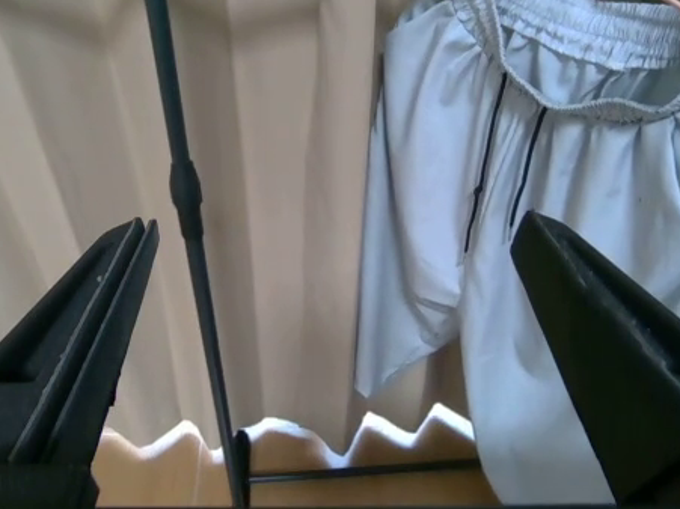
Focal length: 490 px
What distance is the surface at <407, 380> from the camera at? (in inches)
42 inches
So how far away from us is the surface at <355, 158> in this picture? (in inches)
27 inches
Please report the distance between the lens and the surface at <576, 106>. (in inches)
19 inches
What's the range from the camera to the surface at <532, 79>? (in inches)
21 inches
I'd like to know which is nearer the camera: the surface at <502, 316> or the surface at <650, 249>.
the surface at <650, 249>
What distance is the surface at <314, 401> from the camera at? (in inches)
43 inches
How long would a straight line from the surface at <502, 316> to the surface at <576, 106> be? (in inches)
12 inches
